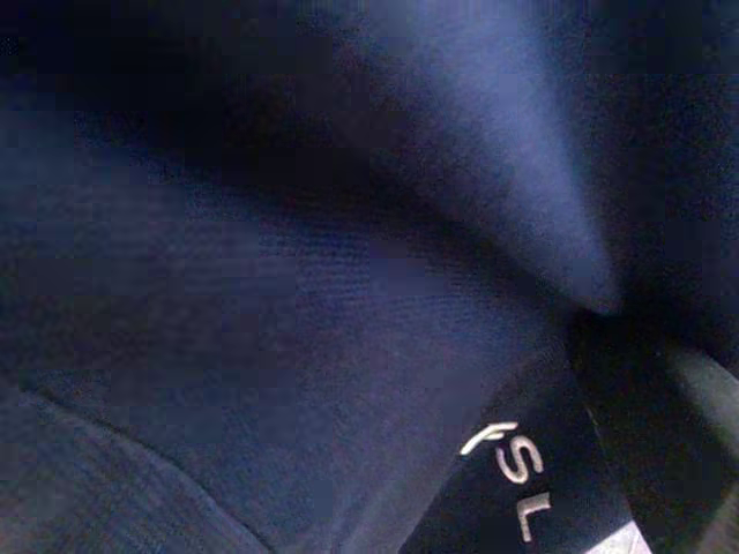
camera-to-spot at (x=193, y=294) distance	5.6 centimeters
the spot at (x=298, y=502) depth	6.6 centimeters
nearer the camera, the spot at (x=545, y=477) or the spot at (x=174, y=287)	the spot at (x=174, y=287)
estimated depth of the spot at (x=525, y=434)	11.0 centimeters
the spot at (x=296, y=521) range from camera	6.6 centimeters
